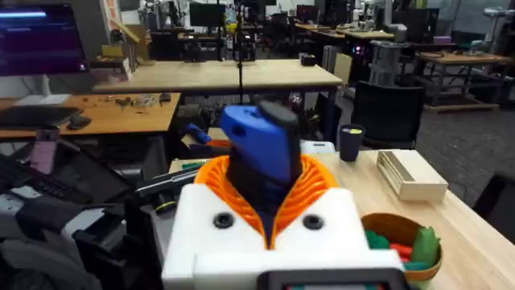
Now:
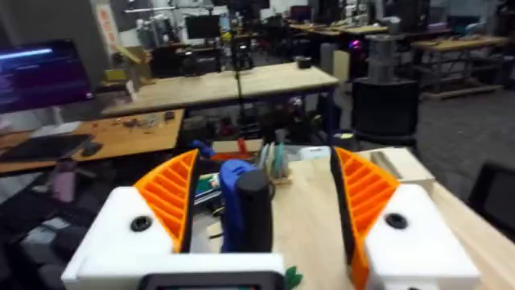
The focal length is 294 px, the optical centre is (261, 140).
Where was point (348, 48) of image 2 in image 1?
[351, 53]
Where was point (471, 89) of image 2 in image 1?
[468, 105]
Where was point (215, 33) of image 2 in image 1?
[219, 23]
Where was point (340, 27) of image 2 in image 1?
[346, 30]
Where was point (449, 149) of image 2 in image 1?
[444, 162]
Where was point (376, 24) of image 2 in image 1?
[381, 31]
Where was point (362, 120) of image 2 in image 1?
[363, 123]
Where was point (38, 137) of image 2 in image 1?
[22, 106]
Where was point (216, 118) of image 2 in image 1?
[211, 107]
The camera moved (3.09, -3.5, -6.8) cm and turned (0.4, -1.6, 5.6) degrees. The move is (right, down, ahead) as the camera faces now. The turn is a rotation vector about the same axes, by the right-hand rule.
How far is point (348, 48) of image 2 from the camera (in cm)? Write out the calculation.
Match in image 1: (351, 53)
Lens distortion: small
Without the rotation = (351, 53) rotated by (-0.4, 1.6, -5.6) degrees = (351, 46)
Shift in x = 351 - 348 = 3 px, too small to triangulate
Depth by eye ~ 510.6 cm
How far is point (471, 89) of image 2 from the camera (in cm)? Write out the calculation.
Match in image 1: (468, 105)
Lens distortion: small
Without the rotation = (468, 105) rotated by (-0.4, 1.6, -5.6) degrees = (476, 86)
Shift in x = 476 - 471 = 5 px, too small to triangulate
Depth by eye ~ 380.0 cm
